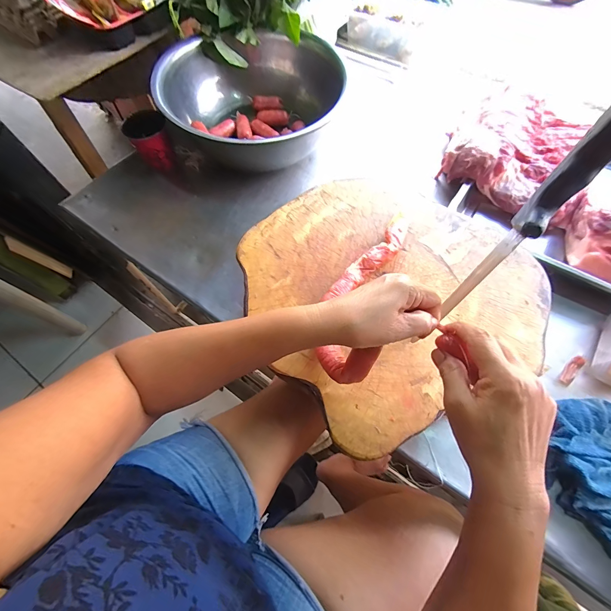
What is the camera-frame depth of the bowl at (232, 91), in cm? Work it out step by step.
Opposite edges: (150, 91), (345, 91)
Physical span across the line of sight ≈ 40.6 cm
Span in the image = 345 − 150 = 195 px
Focal length ≈ 300 px
Distance = focal length × physical span ÷ span in the image = 300 × 40.6 ÷ 195 = 62.5 cm
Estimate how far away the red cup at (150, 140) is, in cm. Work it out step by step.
Opposite edges: (130, 114), (172, 167)
Physical span across the line of sight ≈ 13.3 cm
Span in the image = √((172 − 130)² + (167 − 114)²) = 68 px
Distance = focal length × physical span ÷ span in the image = 300 × 13.3 ÷ 68 = 58.7 cm
